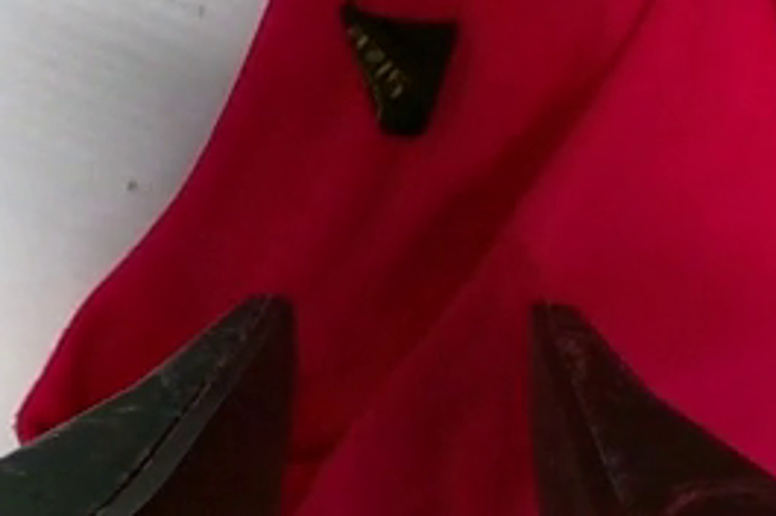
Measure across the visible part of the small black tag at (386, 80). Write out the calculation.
Actual span: about 1.5 cm
Edge pixels: (377, 128), (399, 19)
Span in the image = sqrt((399 - 377)^2 + (128 - 19)^2) = 111 px
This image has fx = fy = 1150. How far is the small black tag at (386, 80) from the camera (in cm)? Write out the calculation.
Distance = focal length * actual span / span in the image = 1150 * 1.5 / 111 = 15.5 cm
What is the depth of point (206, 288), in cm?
16.9
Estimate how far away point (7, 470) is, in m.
0.090
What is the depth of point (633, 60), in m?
0.154
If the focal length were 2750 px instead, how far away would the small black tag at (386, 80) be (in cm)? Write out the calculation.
Distance = focal length * actual span / span in the image = 2750 * 1.5 / 111 = 37.2 cm
